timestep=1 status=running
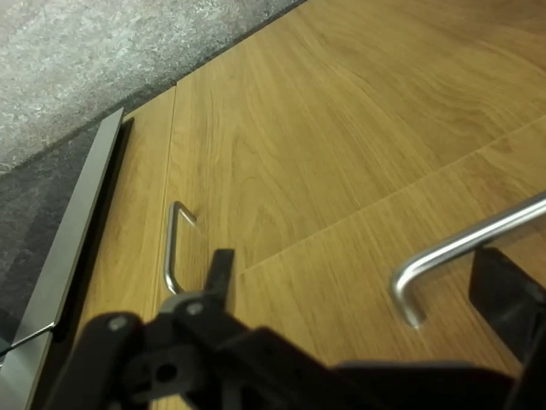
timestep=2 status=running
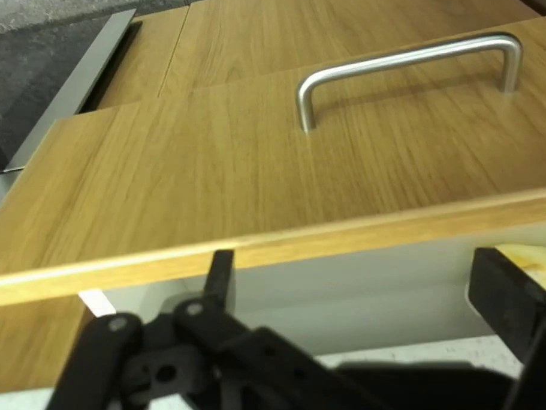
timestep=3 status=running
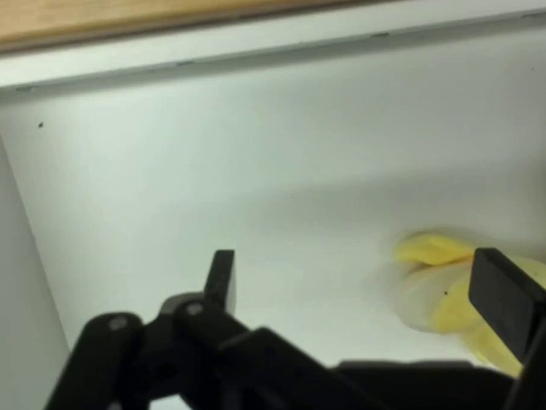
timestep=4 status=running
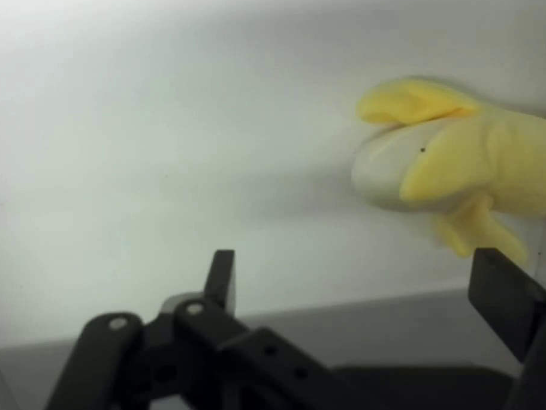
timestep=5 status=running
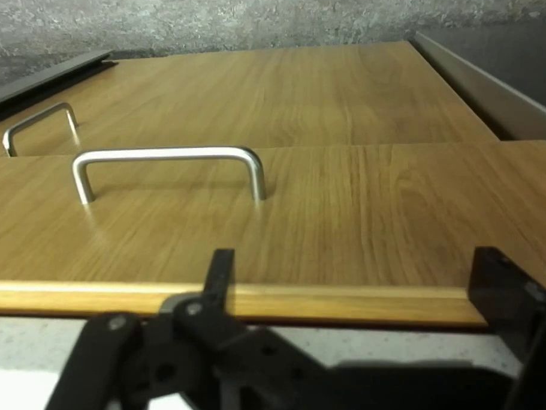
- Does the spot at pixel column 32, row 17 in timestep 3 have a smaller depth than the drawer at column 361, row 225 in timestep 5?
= yes
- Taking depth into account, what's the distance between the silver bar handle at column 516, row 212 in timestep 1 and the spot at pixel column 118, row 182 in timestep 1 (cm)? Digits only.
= 52.2
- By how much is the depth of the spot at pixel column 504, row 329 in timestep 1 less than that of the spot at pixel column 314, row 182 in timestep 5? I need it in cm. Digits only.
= 11.2
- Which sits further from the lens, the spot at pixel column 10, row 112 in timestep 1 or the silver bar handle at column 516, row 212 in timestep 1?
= spot at pixel column 10, row 112 in timestep 1
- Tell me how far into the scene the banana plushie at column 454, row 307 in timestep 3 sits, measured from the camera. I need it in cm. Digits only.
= 26.1
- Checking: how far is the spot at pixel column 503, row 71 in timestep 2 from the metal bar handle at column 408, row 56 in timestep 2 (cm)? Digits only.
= 4.9
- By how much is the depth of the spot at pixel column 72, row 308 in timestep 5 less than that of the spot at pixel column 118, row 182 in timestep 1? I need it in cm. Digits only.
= 40.1
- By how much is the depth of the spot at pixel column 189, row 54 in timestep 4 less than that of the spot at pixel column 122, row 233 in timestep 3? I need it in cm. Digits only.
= 8.5
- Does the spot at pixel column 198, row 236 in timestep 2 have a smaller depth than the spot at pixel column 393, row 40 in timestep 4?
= yes
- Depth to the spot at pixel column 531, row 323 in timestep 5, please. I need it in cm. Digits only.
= 12.5
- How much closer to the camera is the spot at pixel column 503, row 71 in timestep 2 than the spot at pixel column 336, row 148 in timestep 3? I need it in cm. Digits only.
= 7.7
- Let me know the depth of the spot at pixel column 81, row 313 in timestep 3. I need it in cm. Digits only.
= 32.3
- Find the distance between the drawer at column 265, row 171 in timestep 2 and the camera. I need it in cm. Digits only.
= 21.5
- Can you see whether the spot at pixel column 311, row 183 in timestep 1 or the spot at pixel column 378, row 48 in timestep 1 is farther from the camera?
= spot at pixel column 378, row 48 in timestep 1
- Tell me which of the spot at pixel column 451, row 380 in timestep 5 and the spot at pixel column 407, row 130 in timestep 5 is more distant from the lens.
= spot at pixel column 407, row 130 in timestep 5
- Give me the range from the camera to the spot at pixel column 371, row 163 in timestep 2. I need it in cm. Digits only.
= 20.4
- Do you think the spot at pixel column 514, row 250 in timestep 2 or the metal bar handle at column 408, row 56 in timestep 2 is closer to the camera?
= metal bar handle at column 408, row 56 in timestep 2
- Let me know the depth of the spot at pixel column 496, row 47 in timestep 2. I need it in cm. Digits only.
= 20.8
